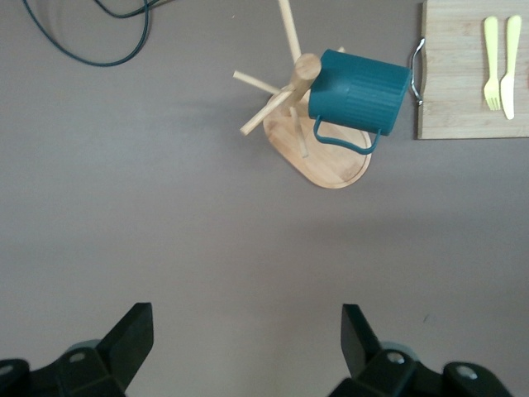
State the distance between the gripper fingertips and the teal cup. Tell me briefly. Estimated at 26.8 centimeters.
